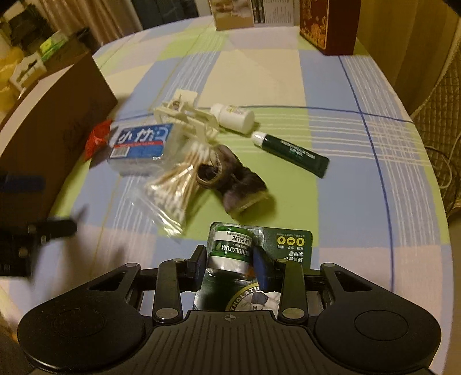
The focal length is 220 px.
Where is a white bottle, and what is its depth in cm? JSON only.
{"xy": [233, 116], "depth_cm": 22.4}
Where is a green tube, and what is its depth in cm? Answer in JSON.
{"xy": [291, 152], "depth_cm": 20.8}
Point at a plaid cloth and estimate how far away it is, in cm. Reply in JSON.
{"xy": [360, 172], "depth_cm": 19.6}
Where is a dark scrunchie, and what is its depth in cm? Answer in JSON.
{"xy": [230, 181], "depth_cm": 17.2}
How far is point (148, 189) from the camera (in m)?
0.213
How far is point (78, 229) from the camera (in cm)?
22.4
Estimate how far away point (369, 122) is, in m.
0.222
